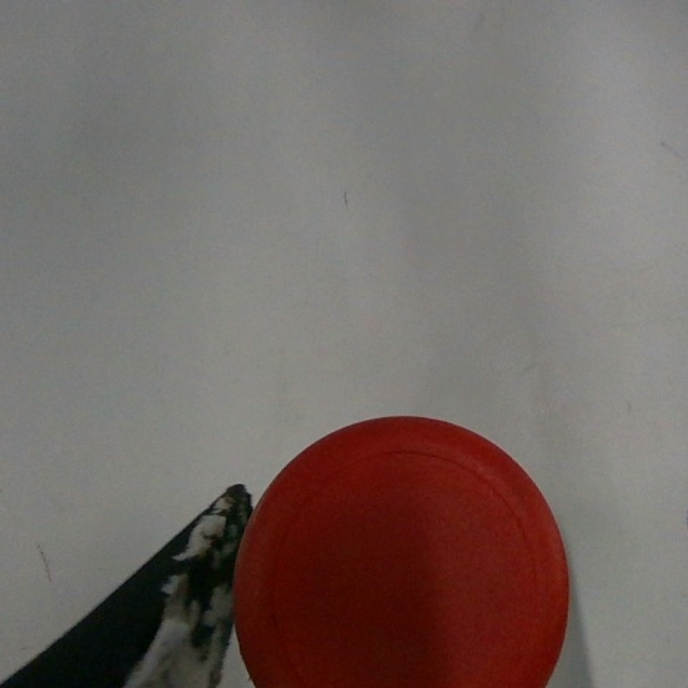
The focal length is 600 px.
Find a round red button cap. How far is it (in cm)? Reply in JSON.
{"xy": [403, 576], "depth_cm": 7.5}
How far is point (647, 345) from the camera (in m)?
0.153
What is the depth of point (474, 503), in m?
0.080
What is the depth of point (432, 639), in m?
0.072
